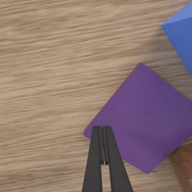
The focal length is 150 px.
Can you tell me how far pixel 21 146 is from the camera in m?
0.181

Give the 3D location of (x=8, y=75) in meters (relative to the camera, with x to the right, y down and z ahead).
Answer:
(-0.092, -0.022, 0.153)

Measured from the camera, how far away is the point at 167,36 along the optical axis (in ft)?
0.485

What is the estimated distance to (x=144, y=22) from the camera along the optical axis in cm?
14.4

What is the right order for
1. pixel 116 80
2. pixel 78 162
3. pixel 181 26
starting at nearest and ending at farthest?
pixel 181 26, pixel 116 80, pixel 78 162

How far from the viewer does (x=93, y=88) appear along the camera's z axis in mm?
162

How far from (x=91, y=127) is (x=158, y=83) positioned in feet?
0.274

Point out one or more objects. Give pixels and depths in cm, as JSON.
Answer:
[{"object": "tile", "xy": [148, 119], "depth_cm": 16.6}]

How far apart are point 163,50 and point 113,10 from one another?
0.062 m

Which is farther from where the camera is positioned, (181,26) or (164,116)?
(164,116)

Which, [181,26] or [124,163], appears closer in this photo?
[181,26]

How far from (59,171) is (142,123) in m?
0.126

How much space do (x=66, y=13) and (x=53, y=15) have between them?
0.012m

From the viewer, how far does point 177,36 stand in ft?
0.436

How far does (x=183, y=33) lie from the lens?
0.123 metres

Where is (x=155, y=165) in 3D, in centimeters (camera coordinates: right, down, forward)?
(7.3, 8.5, 18.8)

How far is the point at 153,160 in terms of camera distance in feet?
0.608

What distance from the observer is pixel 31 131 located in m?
0.175
